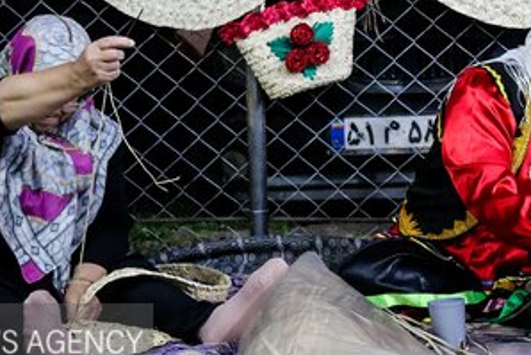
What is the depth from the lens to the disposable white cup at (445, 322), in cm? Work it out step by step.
Edges: (453, 296), (453, 348)
Actual span parallel to the image plane ≈ 9.9 cm
Apparent span = 348 - 296 = 52 px
Focal length ≈ 1040 px
Depth = focal length × actual span / apparent span = 1040 × 9.9 / 52 = 198.0 cm
